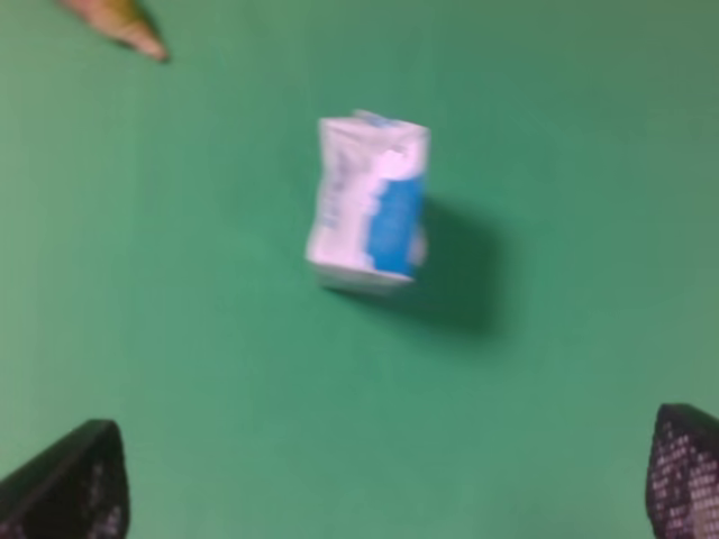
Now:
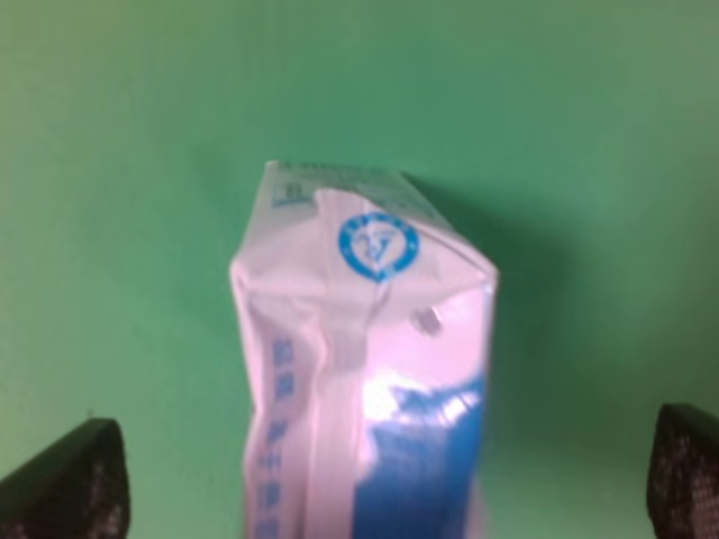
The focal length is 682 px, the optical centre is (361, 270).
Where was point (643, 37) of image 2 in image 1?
[526, 126]
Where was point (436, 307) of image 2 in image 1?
[403, 142]
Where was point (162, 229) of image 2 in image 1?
[266, 203]
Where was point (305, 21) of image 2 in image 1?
[352, 106]
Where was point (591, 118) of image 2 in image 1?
[501, 164]
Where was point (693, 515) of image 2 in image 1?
on the gripper
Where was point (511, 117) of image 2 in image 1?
[458, 160]
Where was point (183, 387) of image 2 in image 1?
[264, 296]
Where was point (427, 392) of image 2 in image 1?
[398, 177]
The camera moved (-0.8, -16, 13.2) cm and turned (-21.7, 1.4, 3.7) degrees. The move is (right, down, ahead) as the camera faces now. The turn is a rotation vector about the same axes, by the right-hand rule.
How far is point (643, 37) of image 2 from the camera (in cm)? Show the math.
Match in image 1: (526, 126)
Lens distortion: small
Corrected for the turn = (526, 126) rotated by (21.7, -1.4, -3.7) degrees = (515, -194)
Shift in y = -194 − 37 = -231 px
Pixels from centre = -194 − 270 = -464 px
Depth = (focal length × move down − pixels from centre × move ahead) / shift = (682 × (-16) − (-464) × 13.2) / (-231) = (-10912 − (-6124.8)) / (-231) = -4787.2 / (-231) = 20.7 cm
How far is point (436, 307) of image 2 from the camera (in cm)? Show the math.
Match in image 1: (403, 142)
Lens distortion: small
Corrected for the turn = (403, 142) rotated by (21.7, -1.4, -3.7) degrees = (373, -164)
Shift in y = -164 − 307 = -471 px
Pixels from centre = -164 − 270 = -434 px
Depth = (focal length × move down − pixels from centre × move ahead) / shift = (682 × (-16) − (-434) × 13.2) / (-471) = (-10912 − (-5728.8)) / (-471) = -5183.2 / (-471) = 11.0 cm
